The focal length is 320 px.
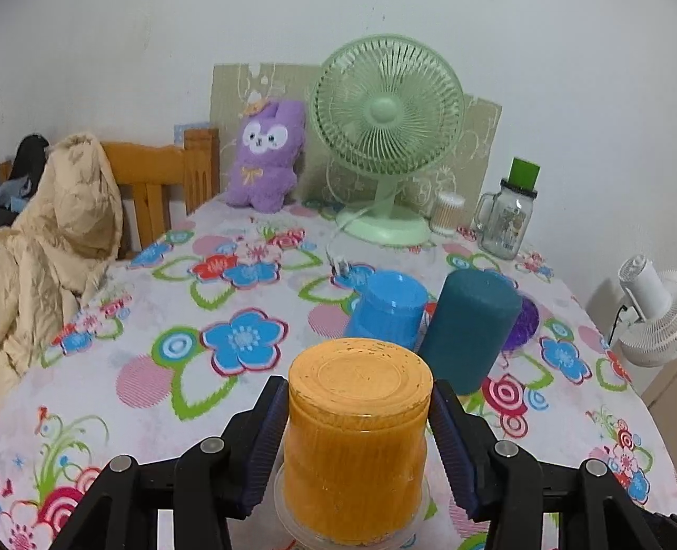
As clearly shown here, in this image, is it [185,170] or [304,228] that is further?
[185,170]

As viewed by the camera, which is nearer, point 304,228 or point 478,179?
point 304,228

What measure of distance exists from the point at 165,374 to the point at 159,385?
1.3 centimetres

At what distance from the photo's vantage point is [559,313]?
0.42 m

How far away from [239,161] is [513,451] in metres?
0.62

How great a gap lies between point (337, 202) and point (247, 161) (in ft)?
0.70

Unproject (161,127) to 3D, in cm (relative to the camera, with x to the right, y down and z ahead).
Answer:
(-41.9, -35.5, 62.5)

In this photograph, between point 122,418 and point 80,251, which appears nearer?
point 122,418

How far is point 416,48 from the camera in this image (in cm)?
35.5

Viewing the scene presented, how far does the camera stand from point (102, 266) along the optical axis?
2.013 feet

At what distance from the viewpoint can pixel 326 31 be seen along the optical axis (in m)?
0.51

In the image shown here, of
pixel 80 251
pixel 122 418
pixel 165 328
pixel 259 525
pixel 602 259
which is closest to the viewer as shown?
pixel 259 525

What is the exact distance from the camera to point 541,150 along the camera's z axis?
1.879 ft

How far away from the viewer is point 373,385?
0.371ft

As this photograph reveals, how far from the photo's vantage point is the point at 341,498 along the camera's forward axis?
0.343ft

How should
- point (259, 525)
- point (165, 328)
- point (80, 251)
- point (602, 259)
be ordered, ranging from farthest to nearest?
point (602, 259) > point (80, 251) > point (165, 328) > point (259, 525)

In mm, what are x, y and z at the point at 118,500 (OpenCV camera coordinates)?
(-52, 50, 47)

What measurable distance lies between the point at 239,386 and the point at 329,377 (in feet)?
0.55

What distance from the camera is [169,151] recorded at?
613 millimetres

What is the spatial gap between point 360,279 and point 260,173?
0.964ft

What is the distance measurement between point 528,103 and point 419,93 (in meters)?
0.34

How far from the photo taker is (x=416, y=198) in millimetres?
666

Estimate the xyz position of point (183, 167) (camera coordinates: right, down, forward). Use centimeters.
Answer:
(-34.0, -24.1, 62.8)
